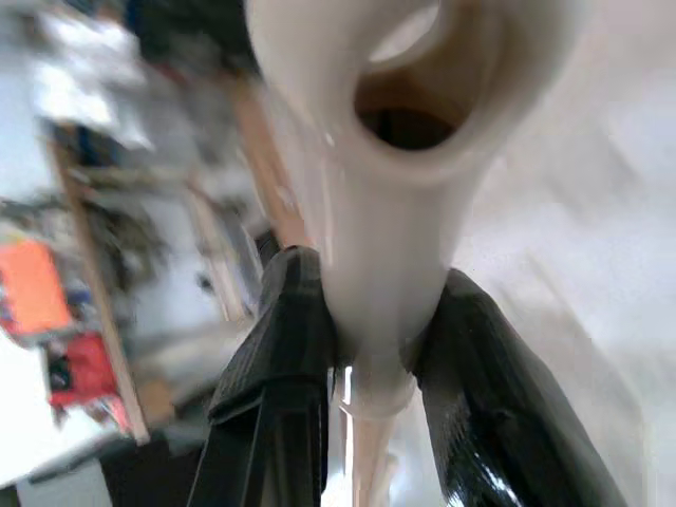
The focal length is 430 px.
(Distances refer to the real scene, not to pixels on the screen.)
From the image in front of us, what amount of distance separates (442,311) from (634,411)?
3.049ft

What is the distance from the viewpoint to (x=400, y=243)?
2.42 inches

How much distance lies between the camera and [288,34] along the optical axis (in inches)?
2.53

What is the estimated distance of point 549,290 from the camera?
85.8 cm

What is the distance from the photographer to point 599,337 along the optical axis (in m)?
0.804

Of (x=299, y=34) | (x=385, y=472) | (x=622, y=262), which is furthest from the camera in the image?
(x=622, y=262)

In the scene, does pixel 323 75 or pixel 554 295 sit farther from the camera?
pixel 554 295

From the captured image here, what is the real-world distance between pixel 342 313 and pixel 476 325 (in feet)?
0.073

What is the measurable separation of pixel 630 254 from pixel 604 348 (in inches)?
7.31

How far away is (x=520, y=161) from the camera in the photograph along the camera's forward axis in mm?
842

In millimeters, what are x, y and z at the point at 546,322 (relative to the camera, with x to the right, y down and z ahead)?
(424, 146, 882)

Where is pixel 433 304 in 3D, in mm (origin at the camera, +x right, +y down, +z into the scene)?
(16, 9, 73)

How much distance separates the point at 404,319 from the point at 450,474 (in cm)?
2.5

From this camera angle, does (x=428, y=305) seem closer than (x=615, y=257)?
Yes

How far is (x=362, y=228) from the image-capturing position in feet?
0.199

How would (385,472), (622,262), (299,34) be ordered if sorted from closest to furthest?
(299,34), (385,472), (622,262)

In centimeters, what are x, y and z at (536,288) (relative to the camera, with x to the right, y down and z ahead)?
(40.1, 7.6, 88.1)

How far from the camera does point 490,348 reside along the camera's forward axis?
62 mm

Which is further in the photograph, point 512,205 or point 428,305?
point 512,205

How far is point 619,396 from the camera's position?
0.799 meters

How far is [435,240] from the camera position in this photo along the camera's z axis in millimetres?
63

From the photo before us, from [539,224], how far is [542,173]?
9.9 centimetres
